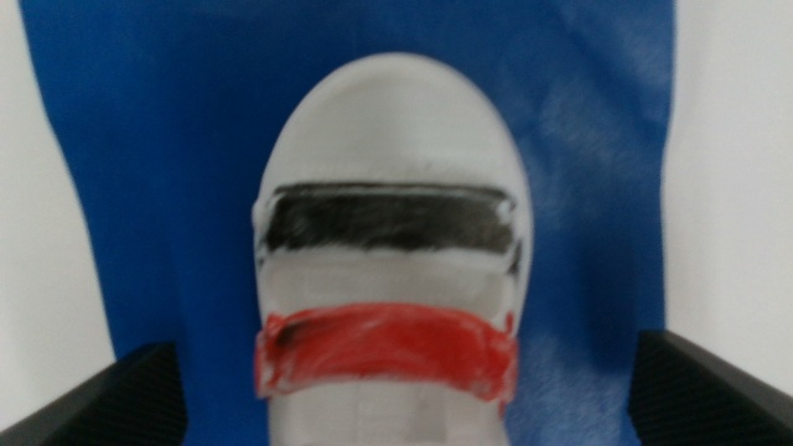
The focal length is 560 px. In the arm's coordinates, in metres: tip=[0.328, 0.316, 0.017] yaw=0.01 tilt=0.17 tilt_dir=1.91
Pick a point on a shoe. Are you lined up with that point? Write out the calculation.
Shoe: at (390, 285)
Going straight down, the gripper lands at: (428, 371)
Error right in the image: about -0.008 m
Error up in the image: about 0.022 m
Image right, in the arm's axes = (cos(yaw), sin(yaw)) = (cos(0.01), sin(0.01)) = (1.000, 0.010)
Image up, in the arm's axes = (-sin(yaw), cos(yaw)) = (-0.010, 1.000)
Move = error right * image right + error up * image up = -0.008 * (1.000, 0.010) + 0.022 * (-0.010, 1.000) = (-0.008, 0.022) m
Target = tip + move = (0.328, 0.316) + (-0.008, 0.022) = (0.320, 0.338) m
Length of the move = sqrt((-0.008)^2 + 0.022^2) = 0.023 m
Lined up (within 0.02 m)? 0.023 >= 0.02, so no
